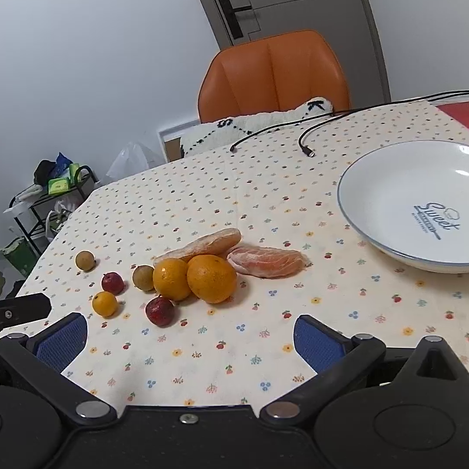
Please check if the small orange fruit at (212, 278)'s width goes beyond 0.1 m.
no
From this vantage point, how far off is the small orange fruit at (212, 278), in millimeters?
~264 mm
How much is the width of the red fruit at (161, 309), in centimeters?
~2.6 cm
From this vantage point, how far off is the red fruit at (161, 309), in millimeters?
~278 mm
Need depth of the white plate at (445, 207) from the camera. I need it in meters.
~0.245 m
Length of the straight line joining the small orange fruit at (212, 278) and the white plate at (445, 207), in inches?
~9.5 in
